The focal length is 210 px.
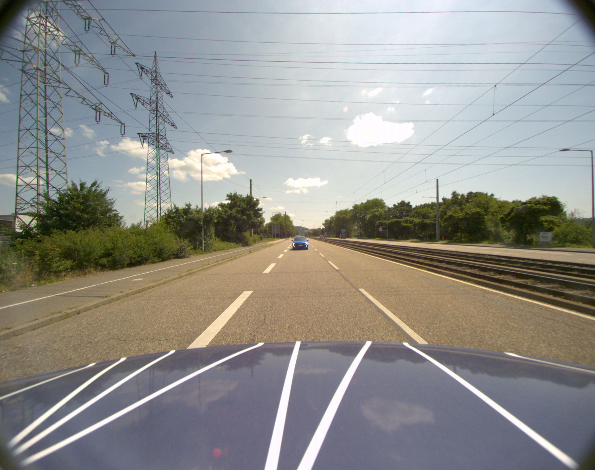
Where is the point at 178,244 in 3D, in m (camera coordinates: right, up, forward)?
(-8.17, -0.47, 14.13)

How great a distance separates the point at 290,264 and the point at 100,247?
850cm

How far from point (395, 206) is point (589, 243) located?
157ft

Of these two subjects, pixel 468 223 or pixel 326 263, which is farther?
pixel 468 223

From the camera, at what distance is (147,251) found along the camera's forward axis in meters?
11.0

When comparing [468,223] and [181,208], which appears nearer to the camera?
[181,208]

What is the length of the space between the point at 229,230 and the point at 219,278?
1889 centimetres

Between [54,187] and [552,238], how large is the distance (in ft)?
179

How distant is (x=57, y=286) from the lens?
686 centimetres

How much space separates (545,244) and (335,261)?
24.9 metres

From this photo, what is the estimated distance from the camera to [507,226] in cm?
2632

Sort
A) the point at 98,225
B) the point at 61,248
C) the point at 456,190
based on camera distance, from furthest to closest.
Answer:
the point at 456,190
the point at 98,225
the point at 61,248

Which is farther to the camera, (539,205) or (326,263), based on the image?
(539,205)

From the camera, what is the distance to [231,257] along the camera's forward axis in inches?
640

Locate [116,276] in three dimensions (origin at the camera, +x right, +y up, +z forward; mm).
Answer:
(-7356, -1598, 8430)

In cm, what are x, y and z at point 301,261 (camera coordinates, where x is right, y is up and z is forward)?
(19, -154, 1332)

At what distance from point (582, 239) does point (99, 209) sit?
153ft

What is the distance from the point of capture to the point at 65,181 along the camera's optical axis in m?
22.2

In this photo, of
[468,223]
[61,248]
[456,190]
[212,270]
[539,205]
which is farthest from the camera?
[456,190]

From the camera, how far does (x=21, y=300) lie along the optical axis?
211 inches

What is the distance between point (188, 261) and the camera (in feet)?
44.7

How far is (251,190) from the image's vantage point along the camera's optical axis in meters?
37.1

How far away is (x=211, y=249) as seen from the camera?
19.1 meters
